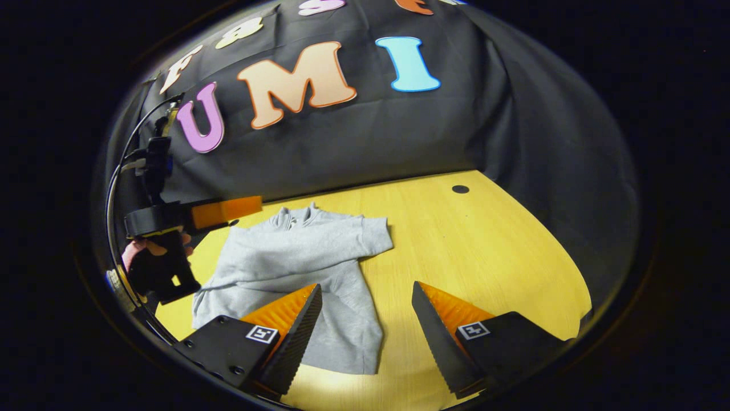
depth to the grey long-sleeved garment seen at x=296, y=257:
13.0 inches.
nearer of the yellow wooden table seen at x=484, y=257 and point x=475, y=228:
The yellow wooden table seen at x=484, y=257.
point x=483, y=272 camera distance:
9.4 inches.
point x=436, y=250 vs point x=274, y=124 nearer:
Point x=436, y=250.
point x=393, y=160 depth:
22.7 inches.
point x=227, y=125 distance to camera:
18.1 inches.
